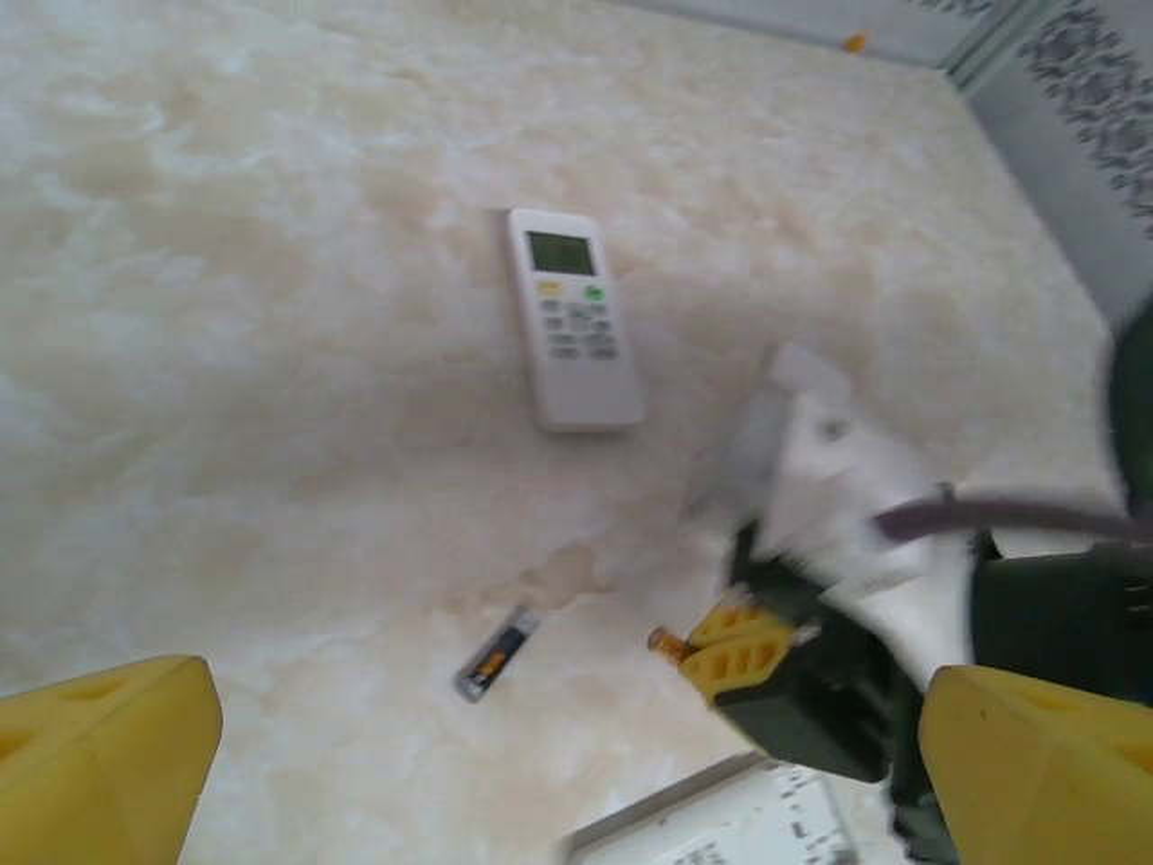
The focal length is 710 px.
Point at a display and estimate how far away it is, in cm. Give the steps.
Pixel: (561, 254)
Edge pixels: (532, 252), (590, 255)
Span in pixels = sqrt((590 - 532)**2 + (255 - 252)**2) = 58 px
Actual span ~ 3.3 cm
Distance from the camera = focal length * actual span / span in pixels = 710 * 3.3 / 58 = 40.4 cm
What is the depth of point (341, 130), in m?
0.383
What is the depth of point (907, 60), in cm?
74.9
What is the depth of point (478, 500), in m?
0.320
